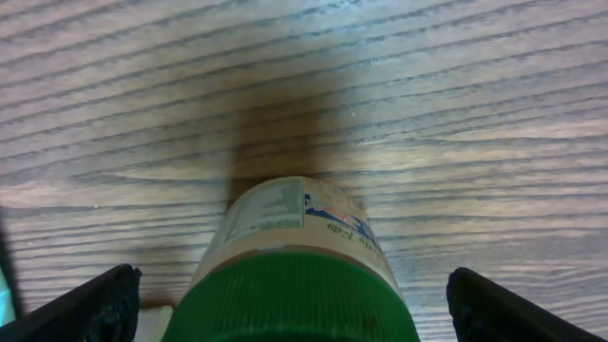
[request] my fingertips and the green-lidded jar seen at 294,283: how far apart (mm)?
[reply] 35 mm
